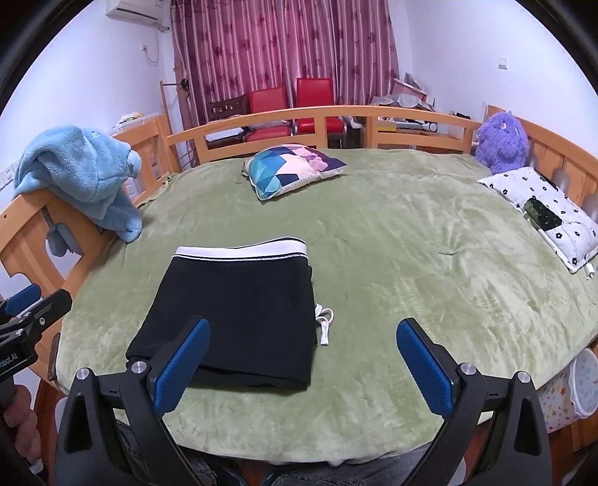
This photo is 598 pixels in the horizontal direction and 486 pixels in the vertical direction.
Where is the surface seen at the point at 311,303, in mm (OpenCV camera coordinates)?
(13, 77, 370)

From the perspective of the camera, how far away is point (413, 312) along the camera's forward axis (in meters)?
0.385

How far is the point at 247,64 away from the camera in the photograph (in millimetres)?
1723

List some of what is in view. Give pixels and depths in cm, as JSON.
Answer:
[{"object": "folded pants", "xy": [239, 314], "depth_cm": 36.2}]

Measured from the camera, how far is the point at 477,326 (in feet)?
1.085

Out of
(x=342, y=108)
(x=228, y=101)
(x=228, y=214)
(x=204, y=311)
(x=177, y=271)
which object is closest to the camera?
(x=204, y=311)

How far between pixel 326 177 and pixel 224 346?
715 mm

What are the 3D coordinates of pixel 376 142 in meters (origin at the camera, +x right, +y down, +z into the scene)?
(0.396, -0.612, 1.104)

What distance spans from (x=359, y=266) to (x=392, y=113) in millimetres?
980

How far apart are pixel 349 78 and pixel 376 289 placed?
243.2cm

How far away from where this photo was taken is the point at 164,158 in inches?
42.27

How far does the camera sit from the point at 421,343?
0.089m

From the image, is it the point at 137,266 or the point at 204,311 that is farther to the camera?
the point at 137,266

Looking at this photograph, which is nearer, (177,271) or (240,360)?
(240,360)

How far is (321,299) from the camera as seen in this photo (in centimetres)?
43.2

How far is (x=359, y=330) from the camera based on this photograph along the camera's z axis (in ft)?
1.223

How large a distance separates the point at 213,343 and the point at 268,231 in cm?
37.2

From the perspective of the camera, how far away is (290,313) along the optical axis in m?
0.357
